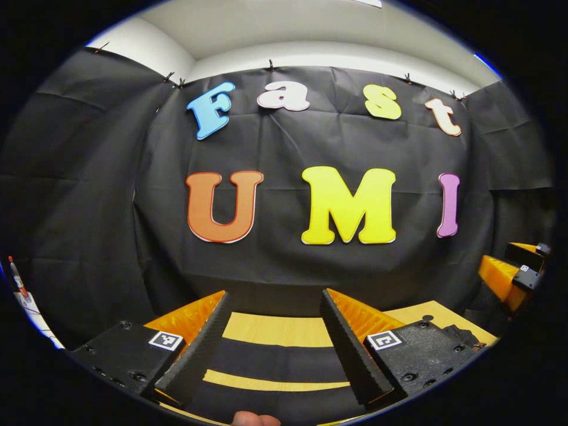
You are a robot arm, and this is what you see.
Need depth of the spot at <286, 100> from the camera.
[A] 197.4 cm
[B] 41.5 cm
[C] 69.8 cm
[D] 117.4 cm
[C]
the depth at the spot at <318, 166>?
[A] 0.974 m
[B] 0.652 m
[B]
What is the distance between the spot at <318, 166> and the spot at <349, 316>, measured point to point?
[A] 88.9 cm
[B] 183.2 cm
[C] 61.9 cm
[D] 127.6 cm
[C]
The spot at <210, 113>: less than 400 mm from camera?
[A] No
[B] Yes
[A]
